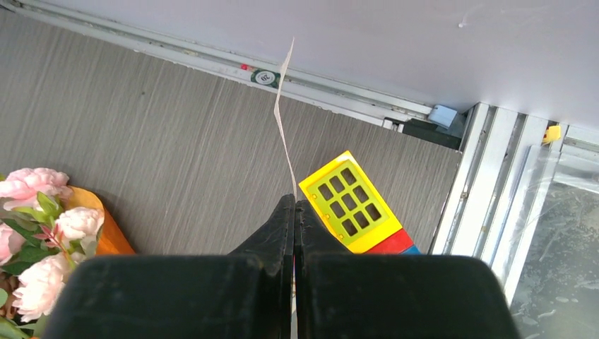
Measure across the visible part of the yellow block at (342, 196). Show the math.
Physical size ≈ 9.5 cm
Edge pixels: (322, 167), (376, 244)
Size in the image = √((376 − 322)² + (244 − 167)²) = 94 px
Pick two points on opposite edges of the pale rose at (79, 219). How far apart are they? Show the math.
Physical size ≈ 3.4 cm
Edge pixels: (77, 208), (84, 237)
Size in the image = √((84 − 77)² + (237 − 208)²) = 30 px
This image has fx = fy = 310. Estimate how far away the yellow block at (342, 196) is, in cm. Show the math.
Depth = focal length × physical size ÷ size in the image = 310 × 9.5 ÷ 94 = 31.3 cm
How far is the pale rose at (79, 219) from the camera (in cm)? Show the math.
Depth = focal length × physical size ÷ size in the image = 310 × 3.4 ÷ 30 = 35.1 cm
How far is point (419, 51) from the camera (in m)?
0.268
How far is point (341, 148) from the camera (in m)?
0.352
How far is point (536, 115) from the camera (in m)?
0.315
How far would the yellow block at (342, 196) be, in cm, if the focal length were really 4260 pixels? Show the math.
Depth = focal length × physical size ÷ size in the image = 4260 × 9.5 ÷ 94 = 430.5 cm
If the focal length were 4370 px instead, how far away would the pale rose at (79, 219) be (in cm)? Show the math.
Depth = focal length × physical size ÷ size in the image = 4370 × 3.4 ÷ 30 = 495.3 cm
